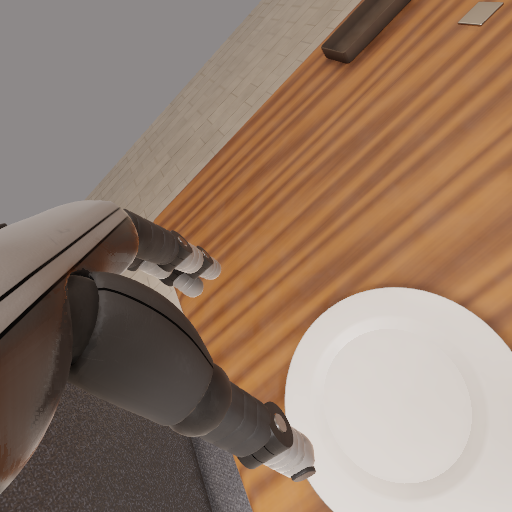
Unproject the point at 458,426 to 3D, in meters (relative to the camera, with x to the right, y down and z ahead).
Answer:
(0.214, 0.180, 0.351)

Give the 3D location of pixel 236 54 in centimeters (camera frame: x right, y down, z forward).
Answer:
(-18.4, -189.6, 312.1)

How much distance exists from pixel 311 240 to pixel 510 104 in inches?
13.81

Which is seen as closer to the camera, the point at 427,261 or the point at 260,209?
the point at 427,261

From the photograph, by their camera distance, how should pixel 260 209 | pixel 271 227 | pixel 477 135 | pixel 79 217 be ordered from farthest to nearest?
pixel 260 209
pixel 271 227
pixel 477 135
pixel 79 217

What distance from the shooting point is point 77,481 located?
572 millimetres

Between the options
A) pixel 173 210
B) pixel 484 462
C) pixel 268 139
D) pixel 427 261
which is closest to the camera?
pixel 484 462

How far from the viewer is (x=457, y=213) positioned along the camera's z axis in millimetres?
458

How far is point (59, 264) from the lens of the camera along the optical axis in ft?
0.252

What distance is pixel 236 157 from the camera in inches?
33.88

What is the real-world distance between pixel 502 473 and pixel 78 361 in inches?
15.75

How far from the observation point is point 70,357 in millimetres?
71

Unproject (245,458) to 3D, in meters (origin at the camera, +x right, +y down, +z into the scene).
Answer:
(-0.004, 0.071, 0.116)

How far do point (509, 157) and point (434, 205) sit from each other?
0.357ft

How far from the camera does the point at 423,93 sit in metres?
0.590

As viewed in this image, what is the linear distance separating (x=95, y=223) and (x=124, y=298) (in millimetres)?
34

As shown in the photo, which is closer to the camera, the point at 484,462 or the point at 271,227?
the point at 484,462

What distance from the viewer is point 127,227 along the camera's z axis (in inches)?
4.61

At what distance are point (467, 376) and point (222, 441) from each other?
0.360 m

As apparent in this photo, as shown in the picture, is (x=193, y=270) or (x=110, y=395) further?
(x=193, y=270)

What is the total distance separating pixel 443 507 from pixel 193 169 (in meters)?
2.537

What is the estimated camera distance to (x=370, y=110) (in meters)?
0.649

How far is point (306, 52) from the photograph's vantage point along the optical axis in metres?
2.383
